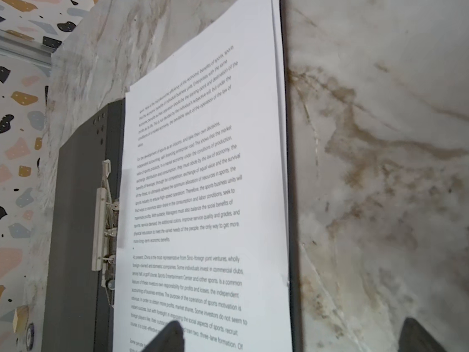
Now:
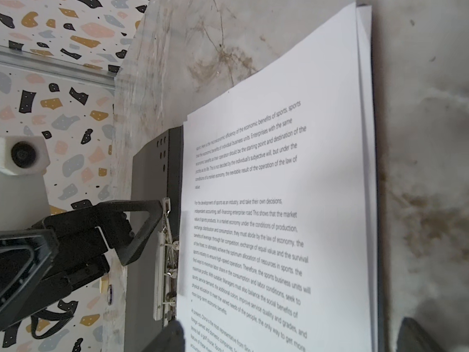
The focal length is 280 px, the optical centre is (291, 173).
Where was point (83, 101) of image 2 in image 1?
[1, 78]
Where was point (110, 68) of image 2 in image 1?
[46, 41]
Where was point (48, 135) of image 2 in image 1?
out of view
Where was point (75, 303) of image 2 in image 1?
out of view
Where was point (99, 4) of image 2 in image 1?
out of view
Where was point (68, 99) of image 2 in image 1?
out of view
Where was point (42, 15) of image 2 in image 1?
out of view
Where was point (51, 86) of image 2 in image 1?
out of view
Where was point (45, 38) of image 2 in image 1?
out of view
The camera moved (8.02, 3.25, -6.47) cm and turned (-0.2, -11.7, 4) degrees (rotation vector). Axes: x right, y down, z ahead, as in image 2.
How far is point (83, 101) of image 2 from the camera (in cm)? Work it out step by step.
Match in image 1: (1, 78)
Lens distortion: small, but non-square pixels can throw off triangulation
Depth by eye ≈ 74.3 cm
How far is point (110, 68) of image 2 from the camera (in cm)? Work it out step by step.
Match in image 1: (46, 41)
Lens distortion: small, but non-square pixels can throw off triangulation
Depth by eye ≈ 74.3 cm
